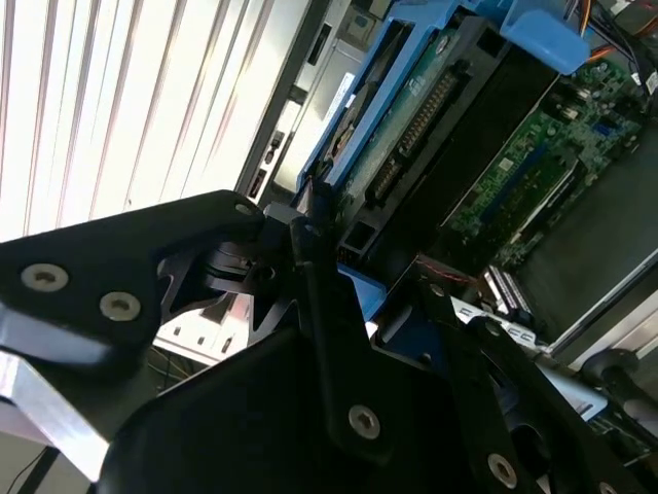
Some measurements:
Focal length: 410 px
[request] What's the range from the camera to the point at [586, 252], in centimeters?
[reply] 42.7cm
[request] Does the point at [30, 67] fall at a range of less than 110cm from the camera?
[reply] yes
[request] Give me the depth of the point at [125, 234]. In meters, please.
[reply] 0.085m
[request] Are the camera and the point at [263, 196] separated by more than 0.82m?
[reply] no
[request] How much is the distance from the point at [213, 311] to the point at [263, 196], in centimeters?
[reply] 29.5cm
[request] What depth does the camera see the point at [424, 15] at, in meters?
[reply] 0.135m
